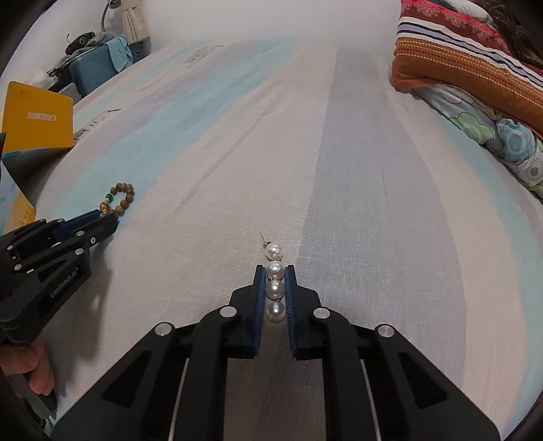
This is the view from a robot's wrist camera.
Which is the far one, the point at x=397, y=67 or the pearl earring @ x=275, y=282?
The point at x=397, y=67.

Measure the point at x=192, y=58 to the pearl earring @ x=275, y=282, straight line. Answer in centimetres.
Approximately 88.4 centimetres.

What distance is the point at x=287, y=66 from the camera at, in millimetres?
Approximately 466 millimetres.

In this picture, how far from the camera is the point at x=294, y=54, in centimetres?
Approximately 55.4 centimetres.

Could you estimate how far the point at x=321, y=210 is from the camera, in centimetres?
Approximately 16.3 centimetres.

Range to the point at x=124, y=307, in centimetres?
Approximately 10.8 centimetres.

